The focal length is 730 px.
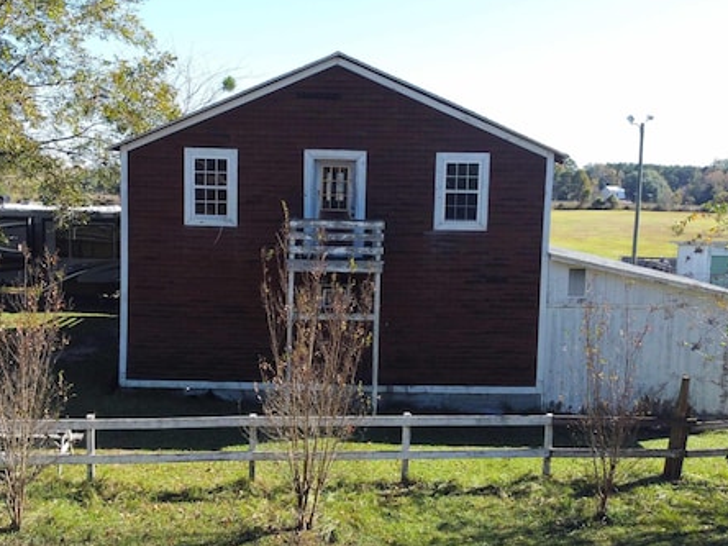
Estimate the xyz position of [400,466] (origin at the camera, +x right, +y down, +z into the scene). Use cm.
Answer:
(50, 267, 1019)

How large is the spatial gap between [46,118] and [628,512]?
681 inches

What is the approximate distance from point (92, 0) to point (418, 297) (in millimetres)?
12155

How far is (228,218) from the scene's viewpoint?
15.0 metres

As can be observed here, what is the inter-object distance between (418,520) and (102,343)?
13.3 meters

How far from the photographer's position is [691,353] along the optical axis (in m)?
15.9

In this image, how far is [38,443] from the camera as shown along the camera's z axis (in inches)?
365

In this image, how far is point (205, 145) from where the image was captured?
48.7 feet

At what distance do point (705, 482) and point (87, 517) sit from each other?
25.3 ft

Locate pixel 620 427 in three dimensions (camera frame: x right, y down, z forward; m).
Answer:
(2.93, 1.77, 8.61)

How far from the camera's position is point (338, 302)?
8.06m

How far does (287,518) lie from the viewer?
8074 millimetres

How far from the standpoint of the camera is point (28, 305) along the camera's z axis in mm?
7840

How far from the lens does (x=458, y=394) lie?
51.2 feet

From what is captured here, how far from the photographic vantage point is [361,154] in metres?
15.1

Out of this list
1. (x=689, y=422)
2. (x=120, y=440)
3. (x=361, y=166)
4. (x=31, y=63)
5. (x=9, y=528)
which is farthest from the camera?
(x=31, y=63)

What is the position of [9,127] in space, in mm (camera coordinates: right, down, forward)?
(-8848, -3641, 17763)

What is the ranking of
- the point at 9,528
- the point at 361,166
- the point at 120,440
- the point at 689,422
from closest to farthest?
the point at 9,528 < the point at 689,422 < the point at 120,440 < the point at 361,166

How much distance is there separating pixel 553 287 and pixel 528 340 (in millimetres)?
1221

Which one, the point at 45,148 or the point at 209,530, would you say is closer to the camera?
the point at 209,530

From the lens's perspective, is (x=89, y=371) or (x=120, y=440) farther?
(x=89, y=371)

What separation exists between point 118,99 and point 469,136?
412 inches

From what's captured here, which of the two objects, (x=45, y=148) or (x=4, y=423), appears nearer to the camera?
(x=4, y=423)
